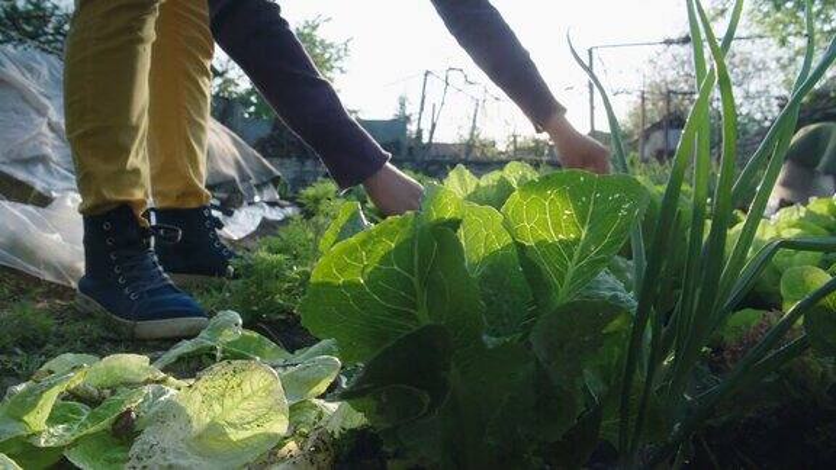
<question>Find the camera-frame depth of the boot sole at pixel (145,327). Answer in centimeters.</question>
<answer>235cm.</answer>
